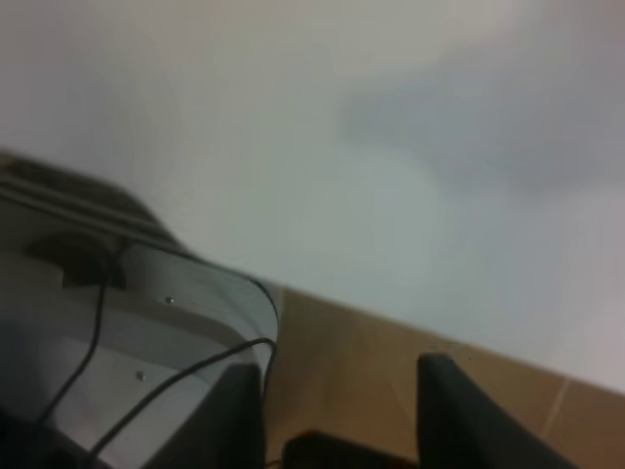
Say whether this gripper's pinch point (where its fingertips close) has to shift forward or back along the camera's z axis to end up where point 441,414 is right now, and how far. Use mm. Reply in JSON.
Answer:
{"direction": "back", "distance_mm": 23}

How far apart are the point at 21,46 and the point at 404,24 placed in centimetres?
18.2

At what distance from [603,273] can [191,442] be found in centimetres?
27.1

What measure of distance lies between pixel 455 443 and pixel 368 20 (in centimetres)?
22.9

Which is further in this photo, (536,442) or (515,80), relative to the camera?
(515,80)

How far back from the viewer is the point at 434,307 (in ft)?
1.021

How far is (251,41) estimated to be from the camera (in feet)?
0.926

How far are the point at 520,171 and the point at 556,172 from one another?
0.66 inches

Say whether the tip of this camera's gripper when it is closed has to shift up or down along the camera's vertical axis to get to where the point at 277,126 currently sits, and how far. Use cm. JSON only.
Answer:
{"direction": "up", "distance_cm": 8.3}

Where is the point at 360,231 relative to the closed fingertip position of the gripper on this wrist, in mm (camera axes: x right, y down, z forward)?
(21, -32, 182)

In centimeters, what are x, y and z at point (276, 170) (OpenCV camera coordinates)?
(-1.9, -3.2, 29.6)

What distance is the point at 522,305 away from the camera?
30.9 centimetres

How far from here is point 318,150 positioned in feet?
0.960

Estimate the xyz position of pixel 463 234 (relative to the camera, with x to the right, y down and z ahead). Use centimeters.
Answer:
(7.5, 0.0, 30.1)

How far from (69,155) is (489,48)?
0.209 meters

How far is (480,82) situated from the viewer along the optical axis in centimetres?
28.3

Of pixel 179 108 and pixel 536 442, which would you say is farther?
pixel 179 108

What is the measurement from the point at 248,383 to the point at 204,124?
20.8 cm

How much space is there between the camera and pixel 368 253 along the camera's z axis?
0.305 metres

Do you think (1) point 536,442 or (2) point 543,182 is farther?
(2) point 543,182

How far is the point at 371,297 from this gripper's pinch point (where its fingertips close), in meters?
0.193

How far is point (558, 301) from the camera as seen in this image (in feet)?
1.011

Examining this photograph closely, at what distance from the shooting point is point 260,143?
29.3 cm

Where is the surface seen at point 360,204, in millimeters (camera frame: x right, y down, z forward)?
(23, -15, 299)

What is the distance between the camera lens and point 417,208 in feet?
0.980
